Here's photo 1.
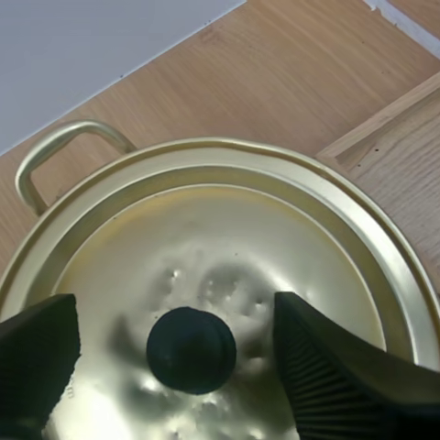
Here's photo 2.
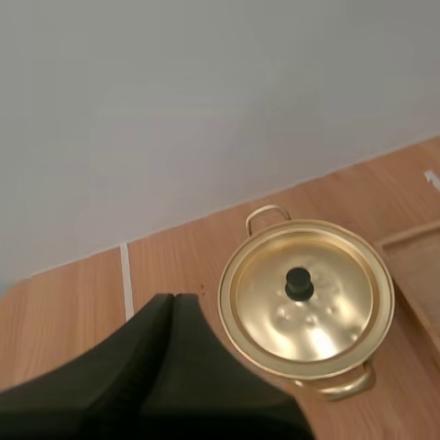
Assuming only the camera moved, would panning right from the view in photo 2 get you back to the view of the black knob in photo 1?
yes
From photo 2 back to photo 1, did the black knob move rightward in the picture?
no
